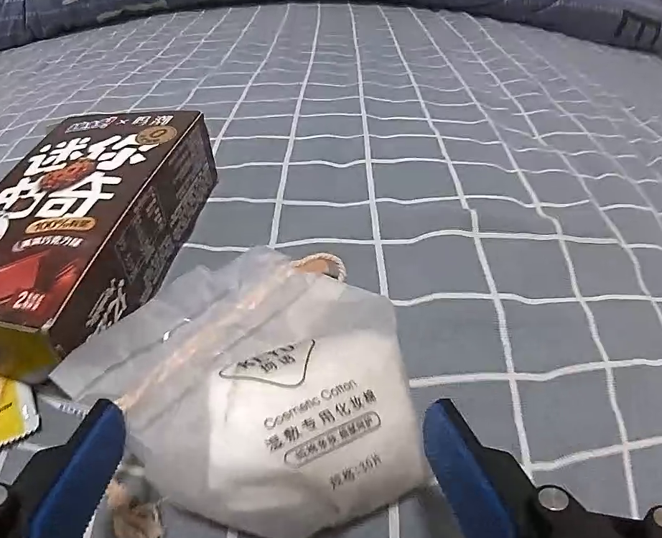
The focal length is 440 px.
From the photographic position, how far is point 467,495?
3.18 inches

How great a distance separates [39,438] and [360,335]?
12.6cm

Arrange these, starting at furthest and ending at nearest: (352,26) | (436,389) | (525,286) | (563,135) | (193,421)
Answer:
(352,26) > (563,135) > (525,286) > (436,389) > (193,421)

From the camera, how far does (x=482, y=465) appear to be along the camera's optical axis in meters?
0.081

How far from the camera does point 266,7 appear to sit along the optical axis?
63.5 centimetres

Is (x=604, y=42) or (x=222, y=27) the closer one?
(x=222, y=27)

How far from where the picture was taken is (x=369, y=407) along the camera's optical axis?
0.116 metres

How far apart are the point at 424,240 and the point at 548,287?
6.4cm

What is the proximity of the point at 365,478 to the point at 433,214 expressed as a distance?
0.489ft

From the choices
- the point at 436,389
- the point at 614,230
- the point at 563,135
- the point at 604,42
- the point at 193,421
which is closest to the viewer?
the point at 193,421

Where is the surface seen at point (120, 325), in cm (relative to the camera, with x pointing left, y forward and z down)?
(7.0, 13.5, 1.9)

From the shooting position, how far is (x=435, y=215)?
22.1 centimetres

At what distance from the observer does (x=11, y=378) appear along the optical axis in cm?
14.5

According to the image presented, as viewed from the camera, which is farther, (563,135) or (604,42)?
(604,42)

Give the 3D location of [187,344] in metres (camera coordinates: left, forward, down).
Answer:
(0.044, 0.130, 0.023)

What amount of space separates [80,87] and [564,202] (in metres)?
0.478

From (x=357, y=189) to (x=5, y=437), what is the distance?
0.209m

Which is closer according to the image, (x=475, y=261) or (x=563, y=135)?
(x=475, y=261)

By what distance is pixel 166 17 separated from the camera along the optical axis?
25.05 inches

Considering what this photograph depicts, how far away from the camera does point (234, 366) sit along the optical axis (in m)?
0.121

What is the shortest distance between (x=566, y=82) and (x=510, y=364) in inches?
16.33

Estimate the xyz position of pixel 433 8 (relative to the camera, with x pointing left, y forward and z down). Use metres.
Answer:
(-0.187, 0.655, -0.447)

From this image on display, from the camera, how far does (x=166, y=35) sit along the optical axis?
21.53 inches
